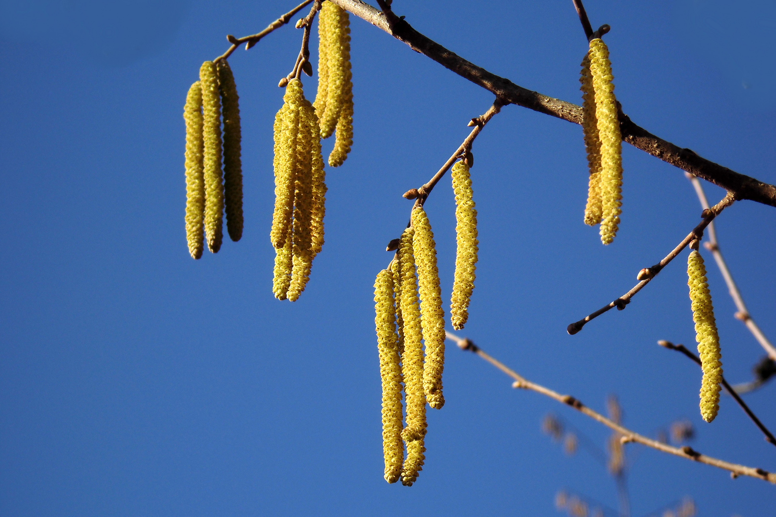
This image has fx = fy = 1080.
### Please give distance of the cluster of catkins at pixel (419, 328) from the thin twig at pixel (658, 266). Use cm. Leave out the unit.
7.2

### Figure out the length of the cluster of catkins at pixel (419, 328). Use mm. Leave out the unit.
91

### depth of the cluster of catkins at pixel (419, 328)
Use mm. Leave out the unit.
291

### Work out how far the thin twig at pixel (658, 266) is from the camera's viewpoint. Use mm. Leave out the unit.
308

